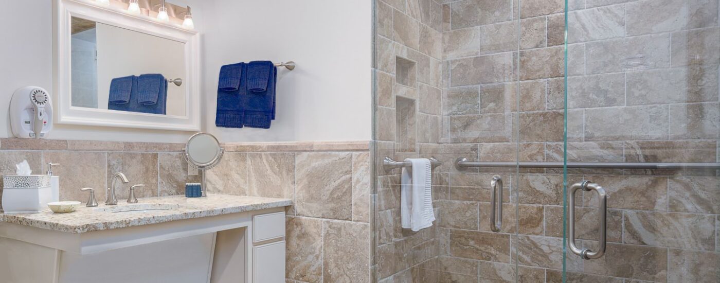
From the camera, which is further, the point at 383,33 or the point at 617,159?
the point at 383,33

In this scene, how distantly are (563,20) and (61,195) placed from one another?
2325 mm

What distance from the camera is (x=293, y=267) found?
2387 millimetres

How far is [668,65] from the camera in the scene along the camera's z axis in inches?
51.6

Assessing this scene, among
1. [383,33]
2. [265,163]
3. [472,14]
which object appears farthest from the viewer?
[265,163]

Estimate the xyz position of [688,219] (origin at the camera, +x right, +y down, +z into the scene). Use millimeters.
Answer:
(913, 218, 1308)

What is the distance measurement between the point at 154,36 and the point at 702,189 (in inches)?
101

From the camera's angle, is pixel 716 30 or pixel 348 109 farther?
pixel 348 109

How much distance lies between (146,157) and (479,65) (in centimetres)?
184

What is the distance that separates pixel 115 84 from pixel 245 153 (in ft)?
2.44

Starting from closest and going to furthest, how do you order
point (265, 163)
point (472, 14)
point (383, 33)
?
point (472, 14), point (383, 33), point (265, 163)

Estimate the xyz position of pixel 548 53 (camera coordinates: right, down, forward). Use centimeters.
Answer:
(72, -33, 179)

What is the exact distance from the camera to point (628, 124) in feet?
4.40

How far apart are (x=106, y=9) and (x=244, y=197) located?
3.90ft

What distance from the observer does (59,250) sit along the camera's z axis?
1.74 meters

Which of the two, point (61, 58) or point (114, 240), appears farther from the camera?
point (61, 58)

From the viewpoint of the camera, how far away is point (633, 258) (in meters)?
1.33

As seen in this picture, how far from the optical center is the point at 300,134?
243cm

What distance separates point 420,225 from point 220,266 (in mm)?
1100

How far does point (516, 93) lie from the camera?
1656 millimetres

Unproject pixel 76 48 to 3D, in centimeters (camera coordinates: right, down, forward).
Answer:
(-137, -45, 227)

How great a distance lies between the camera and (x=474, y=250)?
1720mm

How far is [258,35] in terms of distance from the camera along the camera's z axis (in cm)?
264
